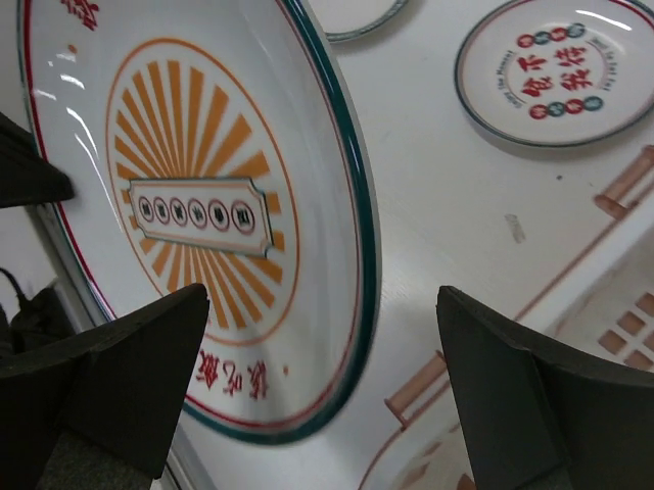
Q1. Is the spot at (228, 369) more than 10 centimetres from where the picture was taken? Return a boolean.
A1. true

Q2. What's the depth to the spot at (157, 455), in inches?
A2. Roughly 4 inches.

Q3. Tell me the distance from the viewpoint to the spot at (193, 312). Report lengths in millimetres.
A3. I'd say 134 millimetres.

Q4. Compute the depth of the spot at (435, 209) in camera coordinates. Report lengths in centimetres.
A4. Approximately 41 centimetres.

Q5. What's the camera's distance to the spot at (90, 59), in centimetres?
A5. 16 centimetres from the camera.

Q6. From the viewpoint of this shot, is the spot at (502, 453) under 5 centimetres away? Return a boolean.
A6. false

